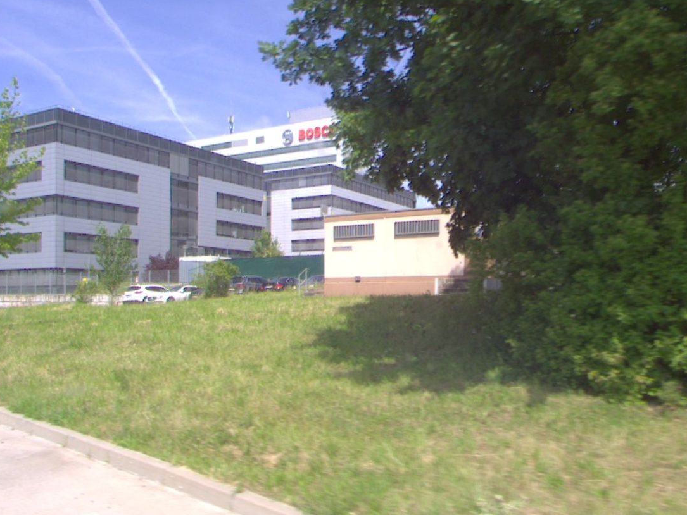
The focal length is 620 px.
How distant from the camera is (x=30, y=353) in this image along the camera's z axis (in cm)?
1197

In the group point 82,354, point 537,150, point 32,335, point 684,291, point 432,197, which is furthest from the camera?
point 32,335

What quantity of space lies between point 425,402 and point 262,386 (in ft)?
7.07

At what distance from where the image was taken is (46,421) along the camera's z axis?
7277mm

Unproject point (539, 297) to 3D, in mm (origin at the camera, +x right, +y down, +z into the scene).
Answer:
(2533, 496, 7833)

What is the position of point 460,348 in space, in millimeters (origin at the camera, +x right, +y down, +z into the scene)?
(1877, 1418, 9810)

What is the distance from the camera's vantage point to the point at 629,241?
244 inches

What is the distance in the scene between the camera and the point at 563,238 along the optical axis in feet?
24.3

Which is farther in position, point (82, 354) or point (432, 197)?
point (432, 197)

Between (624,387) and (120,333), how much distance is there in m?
10.4

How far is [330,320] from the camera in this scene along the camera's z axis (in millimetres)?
14958

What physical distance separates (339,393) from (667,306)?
12.4 feet

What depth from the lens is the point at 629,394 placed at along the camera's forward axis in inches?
238

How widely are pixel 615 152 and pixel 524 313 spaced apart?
9.12 ft

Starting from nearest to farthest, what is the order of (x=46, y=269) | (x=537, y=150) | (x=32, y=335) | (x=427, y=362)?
(x=537, y=150) < (x=427, y=362) < (x=32, y=335) < (x=46, y=269)

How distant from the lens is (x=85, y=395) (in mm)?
7694

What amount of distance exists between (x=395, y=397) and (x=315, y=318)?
829 cm

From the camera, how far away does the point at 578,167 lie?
22.2 ft

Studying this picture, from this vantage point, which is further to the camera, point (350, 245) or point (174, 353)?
point (350, 245)

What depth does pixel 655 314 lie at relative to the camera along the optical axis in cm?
598

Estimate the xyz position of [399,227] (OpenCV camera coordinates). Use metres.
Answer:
(2.29, -1.16, 25.18)

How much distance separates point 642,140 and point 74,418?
6.78m
